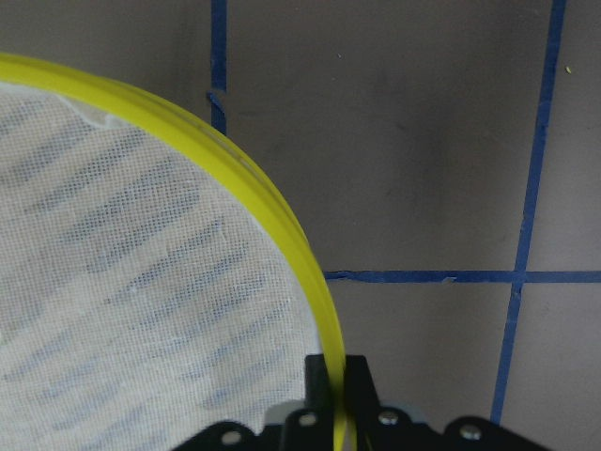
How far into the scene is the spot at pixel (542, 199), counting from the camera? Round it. I'd say 33 centimeters.
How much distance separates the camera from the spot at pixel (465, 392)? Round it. Looks like 37 centimeters.
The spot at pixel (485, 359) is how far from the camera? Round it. The camera is 36 centimeters from the spot at pixel (485, 359).
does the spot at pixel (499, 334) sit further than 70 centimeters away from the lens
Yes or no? No
